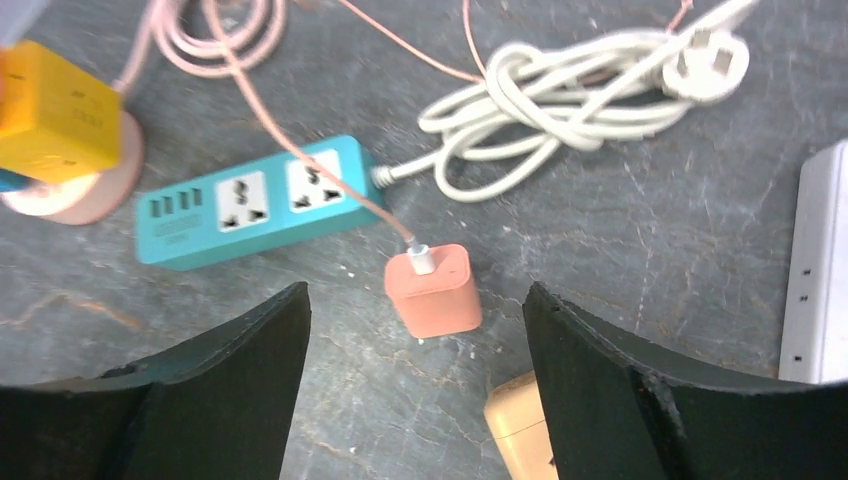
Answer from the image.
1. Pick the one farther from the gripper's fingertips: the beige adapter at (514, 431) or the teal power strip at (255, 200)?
the teal power strip
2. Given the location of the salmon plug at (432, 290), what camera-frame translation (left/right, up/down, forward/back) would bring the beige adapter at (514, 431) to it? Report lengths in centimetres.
3.5 centimeters left, then 5.8 centimeters up, then 2.4 centimeters forward
